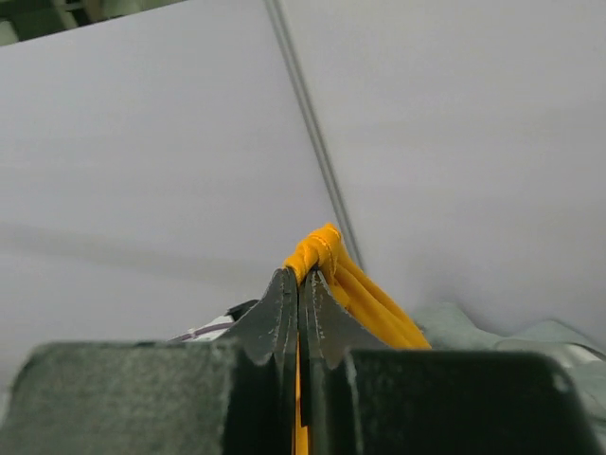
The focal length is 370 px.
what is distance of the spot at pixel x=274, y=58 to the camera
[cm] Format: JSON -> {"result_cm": 86.7}
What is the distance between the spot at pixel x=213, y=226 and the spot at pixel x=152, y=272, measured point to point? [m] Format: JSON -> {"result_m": 0.169}
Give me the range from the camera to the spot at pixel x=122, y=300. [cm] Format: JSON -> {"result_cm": 77.7}
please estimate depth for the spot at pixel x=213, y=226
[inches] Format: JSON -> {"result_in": 34.2}
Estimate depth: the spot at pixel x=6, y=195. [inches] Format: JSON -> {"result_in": 24.6}
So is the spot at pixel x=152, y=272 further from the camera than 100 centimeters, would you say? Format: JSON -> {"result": false}
